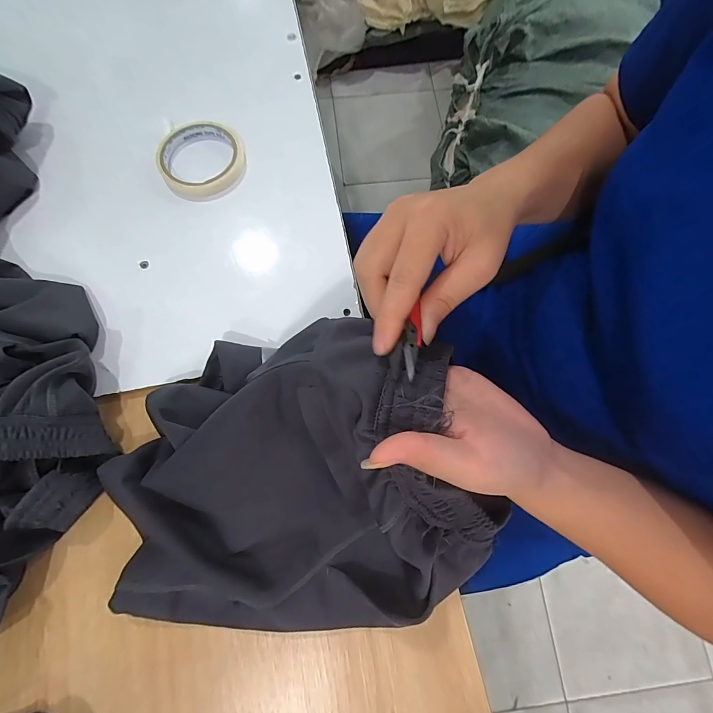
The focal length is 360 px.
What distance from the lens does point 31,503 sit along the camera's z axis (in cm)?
28.7

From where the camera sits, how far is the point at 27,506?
287 mm

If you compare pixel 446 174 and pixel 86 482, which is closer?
pixel 86 482

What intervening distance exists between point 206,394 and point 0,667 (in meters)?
0.272

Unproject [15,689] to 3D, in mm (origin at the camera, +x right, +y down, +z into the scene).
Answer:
(-278, 271, 291)

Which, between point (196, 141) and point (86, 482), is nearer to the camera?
point (86, 482)

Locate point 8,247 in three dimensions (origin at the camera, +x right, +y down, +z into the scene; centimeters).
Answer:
(-36.3, -11.4, 37.4)

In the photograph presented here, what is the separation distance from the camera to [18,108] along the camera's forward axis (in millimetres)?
386

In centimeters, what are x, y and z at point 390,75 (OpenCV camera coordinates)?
(13.5, -111.3, 142.1)

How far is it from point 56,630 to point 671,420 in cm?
48.4

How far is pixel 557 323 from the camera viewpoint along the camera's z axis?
0.298 meters

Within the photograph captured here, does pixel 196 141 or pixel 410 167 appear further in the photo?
pixel 410 167

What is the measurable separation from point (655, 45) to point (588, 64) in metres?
0.873

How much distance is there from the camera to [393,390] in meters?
0.204

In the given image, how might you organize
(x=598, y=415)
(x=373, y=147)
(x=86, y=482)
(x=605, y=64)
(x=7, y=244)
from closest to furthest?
(x=598, y=415)
(x=86, y=482)
(x=7, y=244)
(x=605, y=64)
(x=373, y=147)

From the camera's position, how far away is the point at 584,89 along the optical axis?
86.7 centimetres

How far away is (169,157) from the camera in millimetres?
402

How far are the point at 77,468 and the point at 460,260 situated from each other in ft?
1.183

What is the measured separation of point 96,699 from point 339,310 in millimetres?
392

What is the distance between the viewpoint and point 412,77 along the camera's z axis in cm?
142.8

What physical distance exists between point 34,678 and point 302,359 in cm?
35.8

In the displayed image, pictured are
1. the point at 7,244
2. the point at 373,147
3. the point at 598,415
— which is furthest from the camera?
the point at 373,147

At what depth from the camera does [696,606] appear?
226 mm
